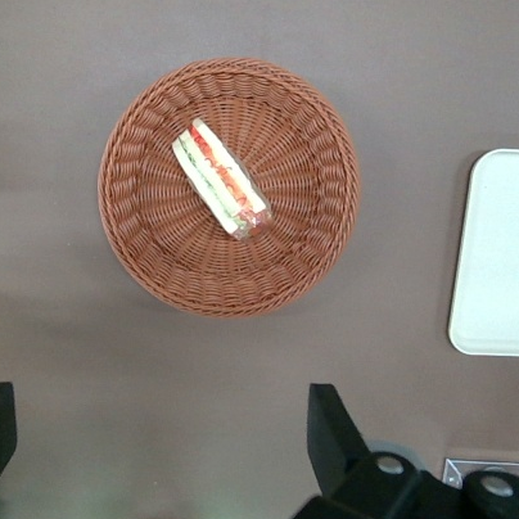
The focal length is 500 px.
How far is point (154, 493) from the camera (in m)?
0.694
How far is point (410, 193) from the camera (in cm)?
61.6
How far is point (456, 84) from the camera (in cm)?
59.1
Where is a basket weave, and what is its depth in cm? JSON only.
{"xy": [263, 109], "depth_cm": 58.3}
